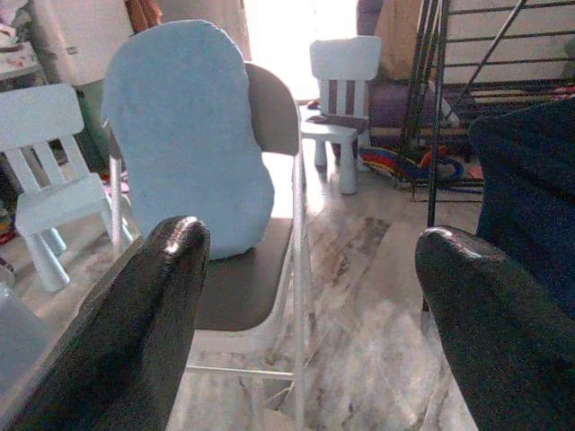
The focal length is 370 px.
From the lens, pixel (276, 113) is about 72.8 centimetres away.
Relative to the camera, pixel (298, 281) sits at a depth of 74.9 centimetres.
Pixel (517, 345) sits 6.3 centimetres from the camera.
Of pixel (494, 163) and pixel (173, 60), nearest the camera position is pixel (494, 163).
